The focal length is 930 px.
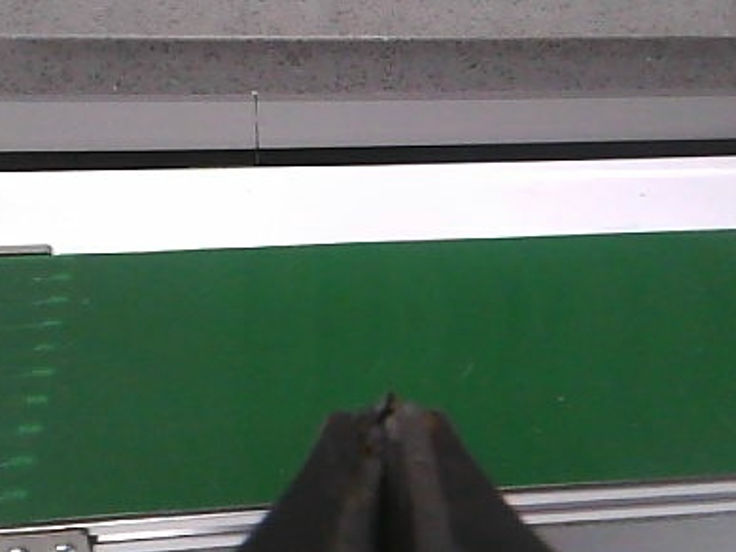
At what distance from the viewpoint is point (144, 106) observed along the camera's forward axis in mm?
585

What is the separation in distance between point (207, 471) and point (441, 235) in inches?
10.37

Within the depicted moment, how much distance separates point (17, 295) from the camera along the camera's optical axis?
41.8cm

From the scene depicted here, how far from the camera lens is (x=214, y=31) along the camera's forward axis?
55.5 cm

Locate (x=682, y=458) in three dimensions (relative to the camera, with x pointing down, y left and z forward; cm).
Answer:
(7.1, -12.2, 36.2)

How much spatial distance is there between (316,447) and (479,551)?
0.103 ft

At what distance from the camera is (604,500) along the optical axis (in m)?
0.355

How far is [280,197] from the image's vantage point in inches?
23.37

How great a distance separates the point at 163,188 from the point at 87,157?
0.191 ft

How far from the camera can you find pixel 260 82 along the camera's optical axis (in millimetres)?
573

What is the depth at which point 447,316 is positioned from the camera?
1.371 feet

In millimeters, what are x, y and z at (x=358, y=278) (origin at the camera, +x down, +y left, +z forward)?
(1, 4, 435)

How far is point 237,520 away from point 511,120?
370 millimetres

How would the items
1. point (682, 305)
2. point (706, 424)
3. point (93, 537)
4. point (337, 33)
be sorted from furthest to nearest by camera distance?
1. point (337, 33)
2. point (682, 305)
3. point (706, 424)
4. point (93, 537)

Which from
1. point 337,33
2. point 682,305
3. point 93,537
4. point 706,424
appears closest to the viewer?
point 93,537

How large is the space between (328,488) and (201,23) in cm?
50.9

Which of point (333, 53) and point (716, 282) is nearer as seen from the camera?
point (716, 282)

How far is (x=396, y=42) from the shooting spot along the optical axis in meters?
0.563

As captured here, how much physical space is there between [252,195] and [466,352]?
241 mm

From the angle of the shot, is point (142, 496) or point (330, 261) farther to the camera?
point (330, 261)

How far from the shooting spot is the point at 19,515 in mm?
334

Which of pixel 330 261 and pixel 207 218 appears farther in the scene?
pixel 207 218

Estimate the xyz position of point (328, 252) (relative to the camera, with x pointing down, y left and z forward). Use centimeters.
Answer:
(-1.1, 1.9, 44.9)
